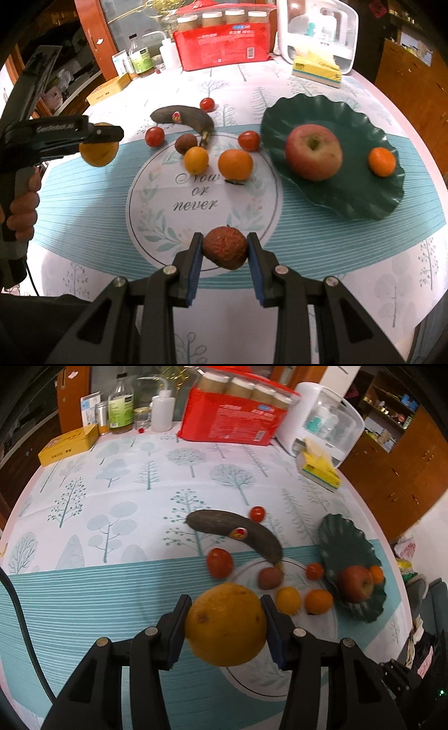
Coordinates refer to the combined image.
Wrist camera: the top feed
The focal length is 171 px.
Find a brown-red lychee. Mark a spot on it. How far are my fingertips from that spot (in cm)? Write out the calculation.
Where the fingertips would meet: at (226, 240), depth ≈ 12.9 cm
Brown-red lychee: at (225, 247), depth ≈ 10.0 cm
Ahead = object depth - fingertip depth = 10.0 - 12.9 = -2.9 cm
Right of the fingertips ≈ -0.1 cm
Down from the fingertips ≈ -0.3 cm
Straight-line distance = sqrt(ahead^2 + right^2 + down^2) = sqrt((-2.9)^2 + (-0.1)^2 + (-0.3)^2) = 2.9 cm
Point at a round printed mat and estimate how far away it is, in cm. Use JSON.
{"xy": [195, 201], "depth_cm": 19.9}
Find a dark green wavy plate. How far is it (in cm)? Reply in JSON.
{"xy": [350, 196], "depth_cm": 16.6}
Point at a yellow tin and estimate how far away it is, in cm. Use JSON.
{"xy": [109, 90], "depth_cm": 45.0}
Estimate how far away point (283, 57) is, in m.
0.410
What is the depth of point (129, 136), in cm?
29.1
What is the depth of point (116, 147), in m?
0.164
